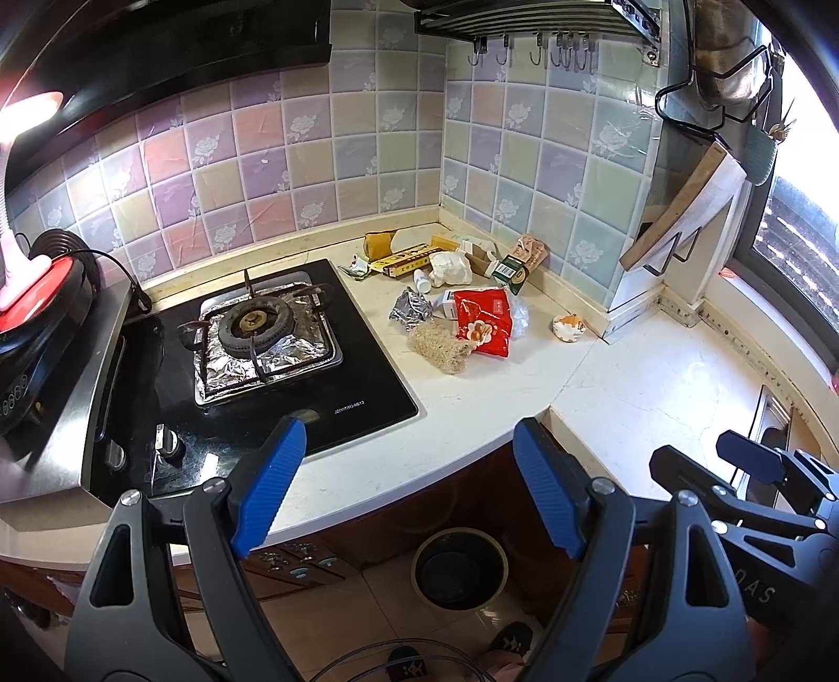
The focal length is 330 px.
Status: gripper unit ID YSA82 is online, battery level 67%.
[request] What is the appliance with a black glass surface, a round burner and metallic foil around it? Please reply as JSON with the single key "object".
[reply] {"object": "gas stove"}
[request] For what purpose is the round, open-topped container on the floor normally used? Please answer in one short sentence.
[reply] It is normally used for collecting rubbish.
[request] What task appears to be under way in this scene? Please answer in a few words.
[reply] Clearing rubbish off a kitchen counter
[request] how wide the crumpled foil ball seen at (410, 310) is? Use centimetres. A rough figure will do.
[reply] 5 cm
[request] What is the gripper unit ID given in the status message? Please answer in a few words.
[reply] YSA82
